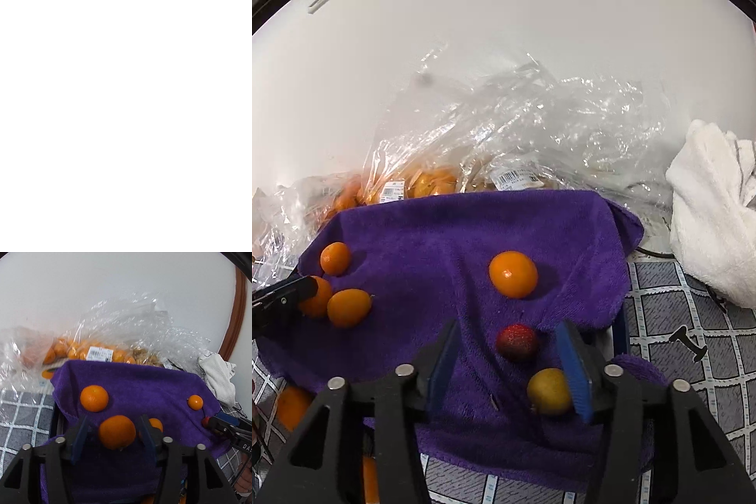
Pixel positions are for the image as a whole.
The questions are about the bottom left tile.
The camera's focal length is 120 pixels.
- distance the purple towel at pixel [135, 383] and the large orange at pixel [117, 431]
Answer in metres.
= 0.145
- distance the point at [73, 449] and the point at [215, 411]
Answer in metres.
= 0.289
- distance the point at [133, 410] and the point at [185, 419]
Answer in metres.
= 0.106
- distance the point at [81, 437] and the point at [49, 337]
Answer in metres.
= 0.248
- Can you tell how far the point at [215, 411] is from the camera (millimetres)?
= 213
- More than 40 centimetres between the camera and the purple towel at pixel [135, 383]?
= No
